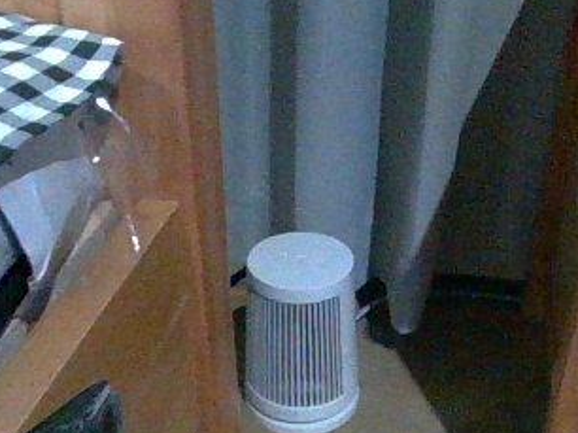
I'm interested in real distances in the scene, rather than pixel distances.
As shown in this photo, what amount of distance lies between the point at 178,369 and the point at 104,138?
0.137m

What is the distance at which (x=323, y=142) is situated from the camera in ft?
2.586

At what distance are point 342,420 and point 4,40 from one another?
2.018 feet

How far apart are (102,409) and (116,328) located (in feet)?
0.795

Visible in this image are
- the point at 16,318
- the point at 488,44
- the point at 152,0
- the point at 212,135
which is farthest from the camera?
the point at 488,44

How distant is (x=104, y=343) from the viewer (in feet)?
1.053

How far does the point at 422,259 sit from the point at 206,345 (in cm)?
45.7

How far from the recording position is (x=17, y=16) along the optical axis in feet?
1.228

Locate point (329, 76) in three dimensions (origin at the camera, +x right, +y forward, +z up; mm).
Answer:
(41, 759, 138)

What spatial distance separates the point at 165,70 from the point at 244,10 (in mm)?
413

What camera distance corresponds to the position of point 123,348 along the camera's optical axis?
1.118 ft

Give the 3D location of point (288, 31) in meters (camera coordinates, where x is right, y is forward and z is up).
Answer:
(0.000, 0.777, 0.187)

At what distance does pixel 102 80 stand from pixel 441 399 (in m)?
0.641

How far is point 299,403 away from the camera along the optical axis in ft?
2.739

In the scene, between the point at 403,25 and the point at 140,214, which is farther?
the point at 403,25

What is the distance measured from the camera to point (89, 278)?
335 mm

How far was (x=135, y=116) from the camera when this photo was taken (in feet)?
1.298

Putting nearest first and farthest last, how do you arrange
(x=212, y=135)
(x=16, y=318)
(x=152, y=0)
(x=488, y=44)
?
(x=16, y=318) < (x=152, y=0) < (x=212, y=135) < (x=488, y=44)

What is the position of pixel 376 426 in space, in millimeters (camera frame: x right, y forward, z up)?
(99, 836, -237)

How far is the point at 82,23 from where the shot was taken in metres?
0.379

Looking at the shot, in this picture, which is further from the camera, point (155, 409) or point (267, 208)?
point (267, 208)

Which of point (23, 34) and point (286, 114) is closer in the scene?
point (23, 34)

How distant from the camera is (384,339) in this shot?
38.20 inches
